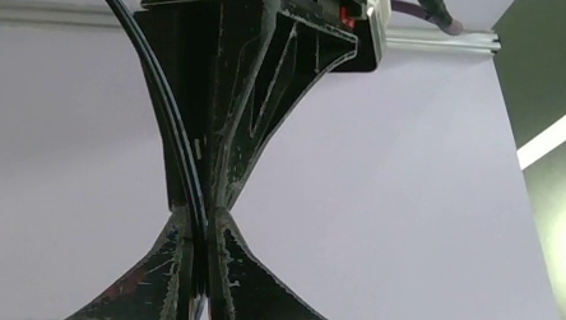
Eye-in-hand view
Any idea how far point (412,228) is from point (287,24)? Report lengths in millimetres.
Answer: 683
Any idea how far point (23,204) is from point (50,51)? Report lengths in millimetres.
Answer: 265
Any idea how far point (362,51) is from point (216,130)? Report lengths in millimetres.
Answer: 146
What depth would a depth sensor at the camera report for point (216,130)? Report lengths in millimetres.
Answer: 200
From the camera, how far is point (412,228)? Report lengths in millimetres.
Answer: 850
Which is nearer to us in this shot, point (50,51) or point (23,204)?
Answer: point (23,204)
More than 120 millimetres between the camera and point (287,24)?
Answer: yes
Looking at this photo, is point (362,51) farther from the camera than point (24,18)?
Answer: no
